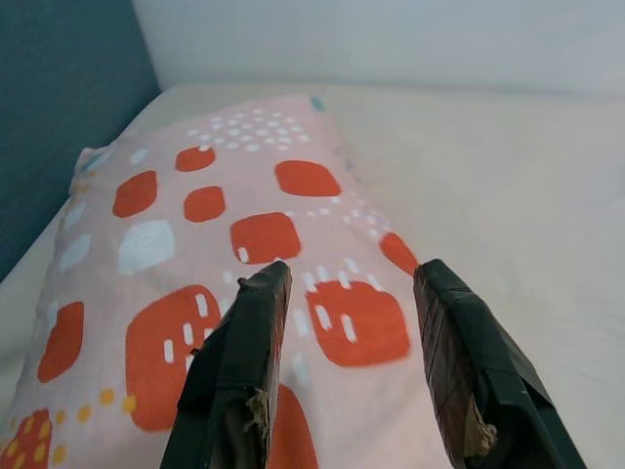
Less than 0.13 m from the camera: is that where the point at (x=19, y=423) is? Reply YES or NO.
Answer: NO
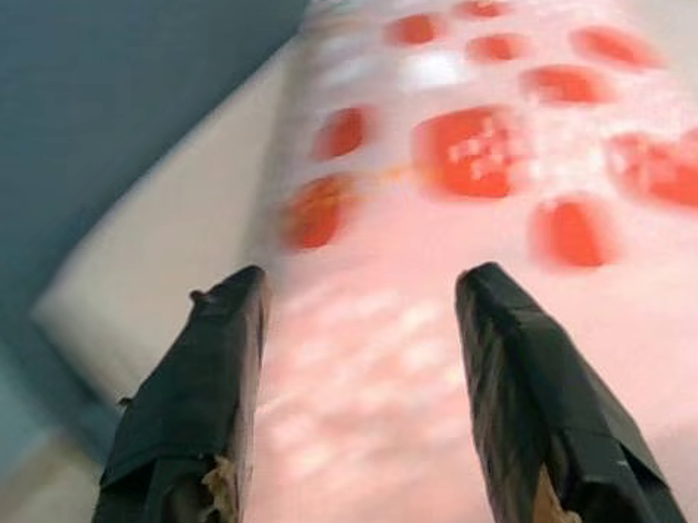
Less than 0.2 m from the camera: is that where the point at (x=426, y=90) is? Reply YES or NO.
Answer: NO
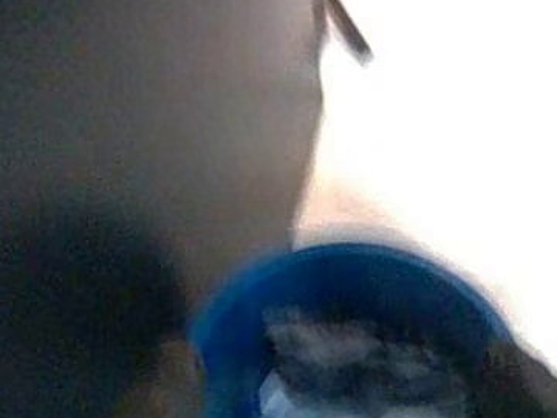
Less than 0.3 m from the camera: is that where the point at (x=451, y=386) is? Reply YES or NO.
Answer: NO
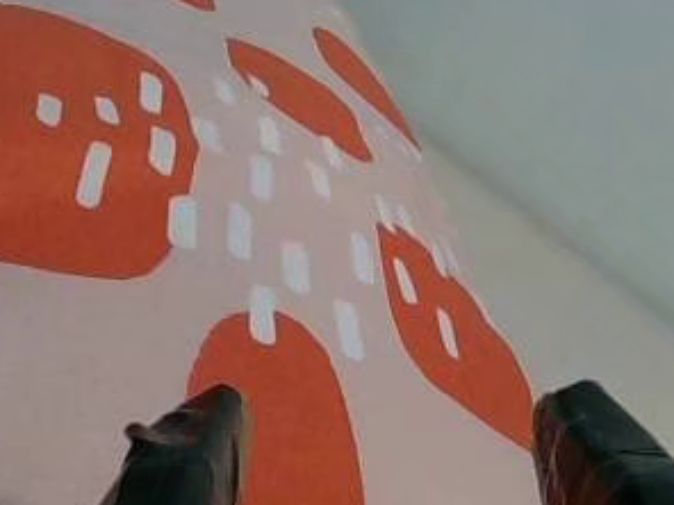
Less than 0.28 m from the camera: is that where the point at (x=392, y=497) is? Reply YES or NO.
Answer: YES
